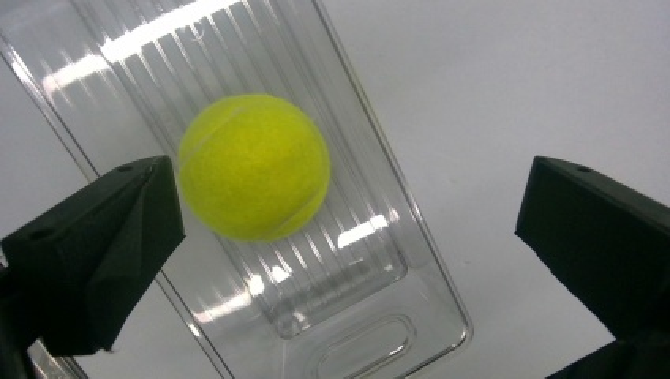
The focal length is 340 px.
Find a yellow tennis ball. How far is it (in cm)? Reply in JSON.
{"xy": [255, 161], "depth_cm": 13.1}
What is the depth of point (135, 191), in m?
0.067
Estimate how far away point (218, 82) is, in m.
0.185
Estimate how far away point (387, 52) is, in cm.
19.5
